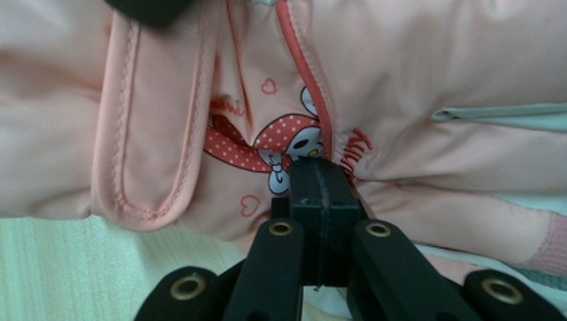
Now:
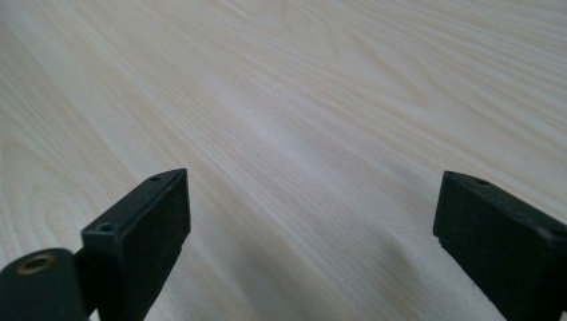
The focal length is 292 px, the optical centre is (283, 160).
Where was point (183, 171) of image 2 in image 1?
on the gripper
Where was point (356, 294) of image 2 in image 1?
out of view
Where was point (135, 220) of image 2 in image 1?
on the gripper
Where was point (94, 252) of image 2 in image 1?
on the gripper
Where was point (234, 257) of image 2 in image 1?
out of view
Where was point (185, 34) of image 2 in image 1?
hidden
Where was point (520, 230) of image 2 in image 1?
on the gripper
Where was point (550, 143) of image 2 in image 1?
out of view
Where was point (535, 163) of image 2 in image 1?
out of view
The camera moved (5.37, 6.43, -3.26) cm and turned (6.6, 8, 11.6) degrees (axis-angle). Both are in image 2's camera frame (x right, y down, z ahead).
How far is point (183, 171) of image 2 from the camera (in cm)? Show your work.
In image 1: it moves with the camera, so can't triangulate
Depth by eye ~ 9.1 cm
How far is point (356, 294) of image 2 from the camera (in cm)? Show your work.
In image 1: out of view, so can't triangulate
Depth by eye ~ 10.9 cm
